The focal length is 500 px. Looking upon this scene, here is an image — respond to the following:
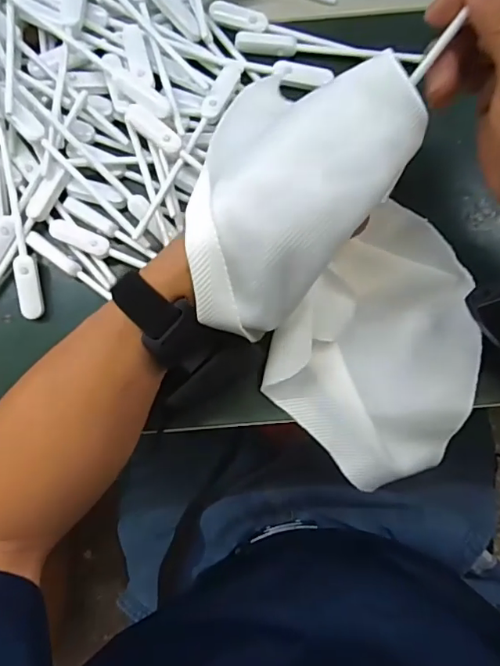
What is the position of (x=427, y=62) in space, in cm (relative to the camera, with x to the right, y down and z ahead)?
(9.3, -14.2, 26.3)

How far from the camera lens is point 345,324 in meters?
0.340

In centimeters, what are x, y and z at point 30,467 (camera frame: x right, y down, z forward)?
(-12.3, 7.5, 28.2)

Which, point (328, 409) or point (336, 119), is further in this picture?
point (328, 409)

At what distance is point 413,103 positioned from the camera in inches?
9.76

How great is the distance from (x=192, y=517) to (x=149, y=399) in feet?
0.851

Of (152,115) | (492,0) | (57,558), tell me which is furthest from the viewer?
(57,558)

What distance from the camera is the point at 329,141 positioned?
0.256m

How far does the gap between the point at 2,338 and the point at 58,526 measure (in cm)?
14.3

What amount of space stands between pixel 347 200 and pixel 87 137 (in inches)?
8.29

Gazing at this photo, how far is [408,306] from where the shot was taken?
0.351 metres

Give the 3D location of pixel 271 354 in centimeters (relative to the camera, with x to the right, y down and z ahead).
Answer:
(1.5, 1.4, 33.5)

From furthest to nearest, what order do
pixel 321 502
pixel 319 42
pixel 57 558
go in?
1. pixel 57 558
2. pixel 321 502
3. pixel 319 42

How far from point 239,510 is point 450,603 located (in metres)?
0.256

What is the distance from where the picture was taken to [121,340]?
0.284 m

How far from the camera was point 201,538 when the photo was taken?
20.41 inches

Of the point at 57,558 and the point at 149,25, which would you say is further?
the point at 57,558

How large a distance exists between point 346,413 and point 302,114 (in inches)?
7.64

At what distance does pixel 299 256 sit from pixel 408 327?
0.123 meters

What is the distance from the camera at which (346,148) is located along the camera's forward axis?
0.831ft

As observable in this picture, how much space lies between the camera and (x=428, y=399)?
0.357m

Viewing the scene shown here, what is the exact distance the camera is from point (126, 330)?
0.928 ft
